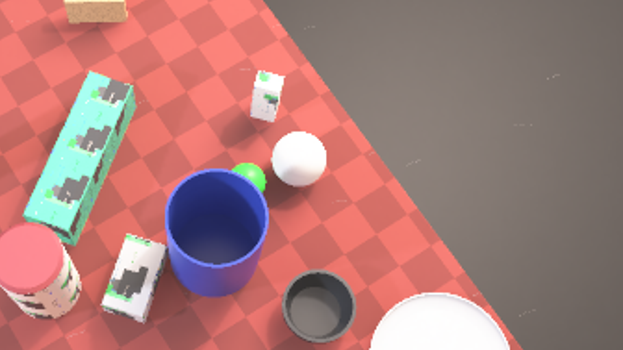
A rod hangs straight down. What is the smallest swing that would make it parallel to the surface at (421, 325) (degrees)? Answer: 90
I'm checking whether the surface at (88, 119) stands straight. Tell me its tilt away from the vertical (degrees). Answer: 90
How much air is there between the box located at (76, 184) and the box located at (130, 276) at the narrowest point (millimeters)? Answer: 50
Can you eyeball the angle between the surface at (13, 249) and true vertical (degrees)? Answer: 90
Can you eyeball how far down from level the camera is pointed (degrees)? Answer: 68
